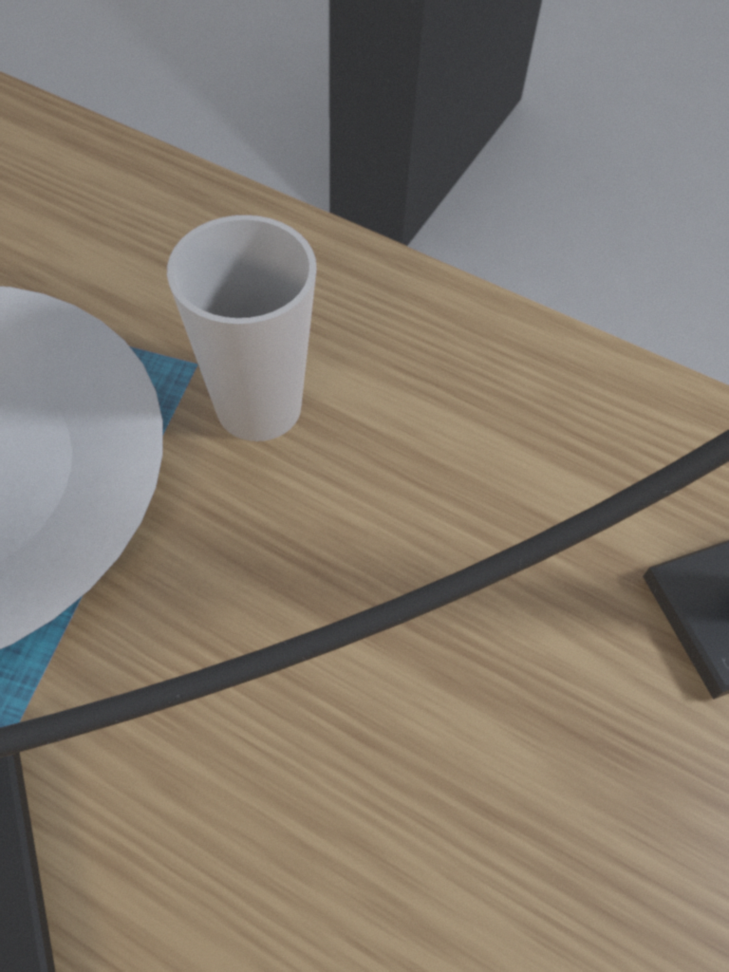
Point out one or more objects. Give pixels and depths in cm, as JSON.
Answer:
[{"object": "cup", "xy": [252, 348], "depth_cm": 38.7}]

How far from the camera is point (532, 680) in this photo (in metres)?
0.402

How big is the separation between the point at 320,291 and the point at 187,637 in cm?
22.7

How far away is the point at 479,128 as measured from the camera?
1.679 m

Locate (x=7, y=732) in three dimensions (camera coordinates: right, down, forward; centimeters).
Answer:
(-9.3, 6.4, 22.5)

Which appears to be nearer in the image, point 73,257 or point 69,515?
point 69,515

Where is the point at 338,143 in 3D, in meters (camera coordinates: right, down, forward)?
(-0.044, -0.581, 1.471)

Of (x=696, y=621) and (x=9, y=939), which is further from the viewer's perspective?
(x=696, y=621)

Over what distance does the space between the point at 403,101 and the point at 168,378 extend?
1.021 m

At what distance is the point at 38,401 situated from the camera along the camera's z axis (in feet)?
1.533

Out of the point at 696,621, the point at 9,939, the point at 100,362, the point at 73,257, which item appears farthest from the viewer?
the point at 73,257

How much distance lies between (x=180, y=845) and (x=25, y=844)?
6.1 cm

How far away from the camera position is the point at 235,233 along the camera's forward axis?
407 mm

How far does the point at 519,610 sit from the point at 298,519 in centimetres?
11.9

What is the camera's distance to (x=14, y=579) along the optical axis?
408 millimetres

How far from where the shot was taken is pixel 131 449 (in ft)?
1.449

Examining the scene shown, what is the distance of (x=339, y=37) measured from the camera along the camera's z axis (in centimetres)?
130.9

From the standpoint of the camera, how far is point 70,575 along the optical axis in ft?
1.326
